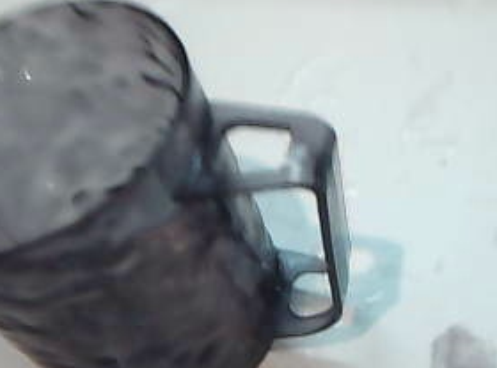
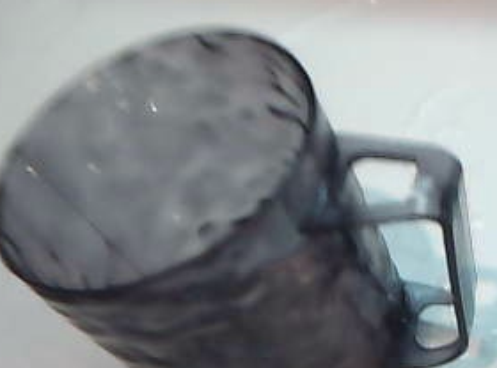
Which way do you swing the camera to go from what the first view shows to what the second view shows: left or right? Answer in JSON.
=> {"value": "left"}
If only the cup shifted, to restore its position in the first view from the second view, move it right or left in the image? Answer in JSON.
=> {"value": "left"}
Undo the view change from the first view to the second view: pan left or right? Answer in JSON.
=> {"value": "right"}
